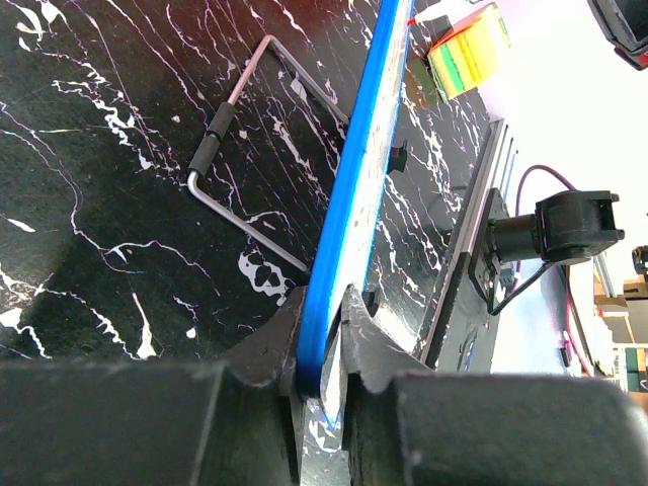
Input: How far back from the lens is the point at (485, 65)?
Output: ~531 millimetres
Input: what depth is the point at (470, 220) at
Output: ~551 millimetres
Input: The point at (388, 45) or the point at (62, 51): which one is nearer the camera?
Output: the point at (388, 45)
